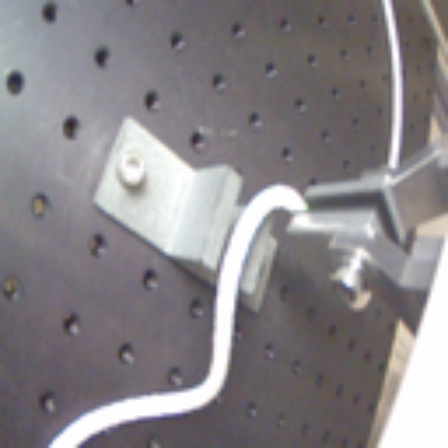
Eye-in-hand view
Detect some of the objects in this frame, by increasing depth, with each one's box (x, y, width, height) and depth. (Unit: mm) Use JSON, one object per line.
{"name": "metal screw", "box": [119, 150, 28, 39], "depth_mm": 136}
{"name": "silver metal bracket", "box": [94, 119, 182, 193], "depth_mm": 147}

